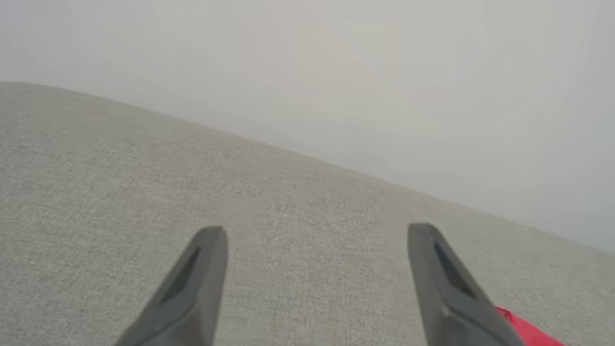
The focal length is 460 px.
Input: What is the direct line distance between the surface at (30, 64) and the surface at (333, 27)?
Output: 414mm
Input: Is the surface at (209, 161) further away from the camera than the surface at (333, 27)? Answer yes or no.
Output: no
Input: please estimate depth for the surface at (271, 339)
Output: 243mm
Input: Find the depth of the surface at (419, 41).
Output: 579mm
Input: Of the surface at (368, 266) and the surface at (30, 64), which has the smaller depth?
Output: the surface at (368, 266)
